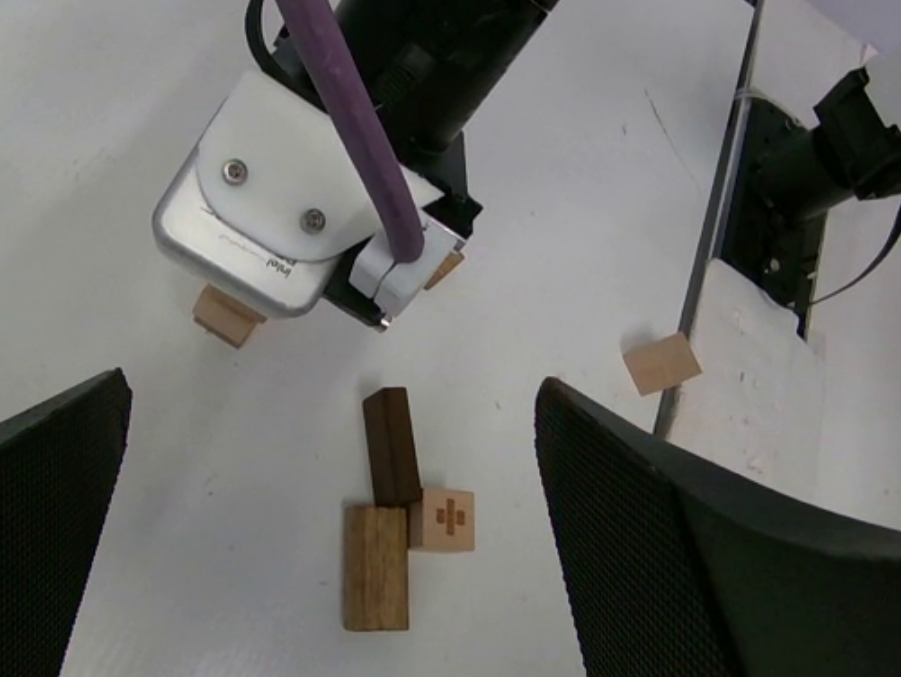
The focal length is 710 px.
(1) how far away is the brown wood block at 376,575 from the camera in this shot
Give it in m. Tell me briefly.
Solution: It's about 0.350 m away.
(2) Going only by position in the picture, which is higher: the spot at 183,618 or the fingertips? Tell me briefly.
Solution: In the picture, the fingertips appear higher than the spot at 183,618.
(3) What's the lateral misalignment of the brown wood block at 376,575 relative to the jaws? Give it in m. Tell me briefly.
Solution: From here, 0.016 m to the right.
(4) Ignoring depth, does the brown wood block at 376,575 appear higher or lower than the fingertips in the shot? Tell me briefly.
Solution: The brown wood block at 376,575 is lower in the shot.
